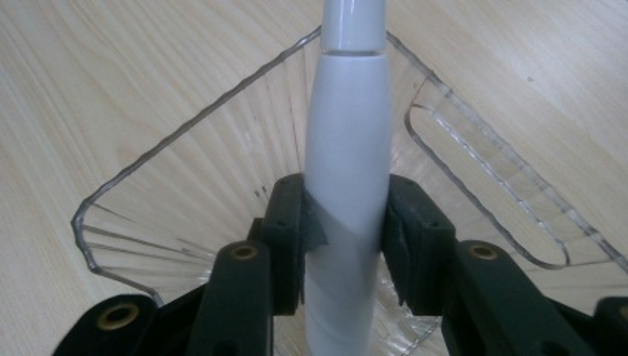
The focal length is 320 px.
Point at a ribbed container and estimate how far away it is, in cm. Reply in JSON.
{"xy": [176, 206], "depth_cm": 18.7}
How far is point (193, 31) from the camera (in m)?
0.224
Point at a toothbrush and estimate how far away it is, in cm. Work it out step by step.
Position in the image: (350, 125)
Edge pixels: (305, 177), (388, 177)
Size in pixels = 388 - 305 = 83 px
Real size ~ 2.2 cm
Depth = focal length * real size / size in pixels = 320 * 2.2 / 83 = 8.5 cm
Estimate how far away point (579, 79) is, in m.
0.211
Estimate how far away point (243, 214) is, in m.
0.186
